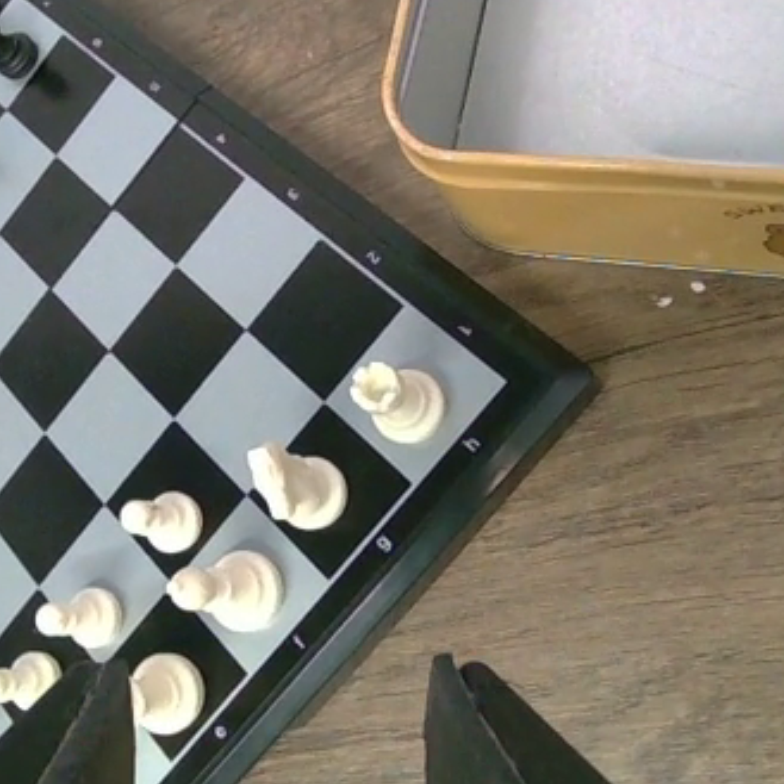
The approach-axis offset between the TCP and the gold tin located at x=666, y=60 is seventeen centimetres.
Measured sideways from the fingers, the position of the board located at x=115, y=301 is five centimetres left.
The fingertips would draw level with the board located at x=115, y=301 after a forward move of nineteen centimetres.
With the gripper as reference, the gold tin located at x=666, y=60 sits to the right.
